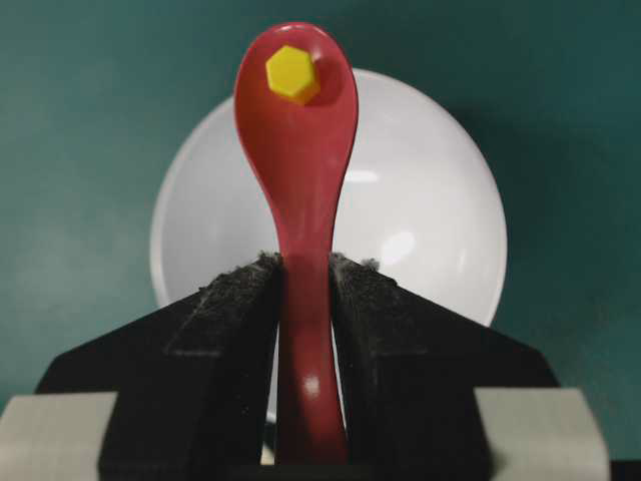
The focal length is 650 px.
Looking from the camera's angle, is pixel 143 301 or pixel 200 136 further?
pixel 143 301

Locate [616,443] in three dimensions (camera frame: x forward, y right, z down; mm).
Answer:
(298, 137, 89)

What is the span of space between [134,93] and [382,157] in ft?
0.494

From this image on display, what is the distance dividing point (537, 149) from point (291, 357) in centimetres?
20.6

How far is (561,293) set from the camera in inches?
12.13

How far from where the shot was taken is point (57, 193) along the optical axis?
1.223 ft

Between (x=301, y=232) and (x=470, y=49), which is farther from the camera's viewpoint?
(x=470, y=49)

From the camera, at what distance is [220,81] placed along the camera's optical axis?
13.85 inches

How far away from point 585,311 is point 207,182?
18.6cm

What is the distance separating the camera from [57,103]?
376mm

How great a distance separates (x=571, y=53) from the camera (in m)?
0.311

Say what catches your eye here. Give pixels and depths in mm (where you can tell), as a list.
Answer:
- yellow hexagonal prism block [292,73]
- pink-red spoon [298,150]
- white bowl [421,210]: 304 mm

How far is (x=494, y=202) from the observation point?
0.254m

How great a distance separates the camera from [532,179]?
1.026ft

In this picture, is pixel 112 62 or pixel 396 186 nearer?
pixel 396 186

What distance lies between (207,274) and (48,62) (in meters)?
0.176

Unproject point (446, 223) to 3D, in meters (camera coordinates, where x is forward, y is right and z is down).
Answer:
(0.293, 0.058, -0.012)

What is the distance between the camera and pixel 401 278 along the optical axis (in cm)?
31.1
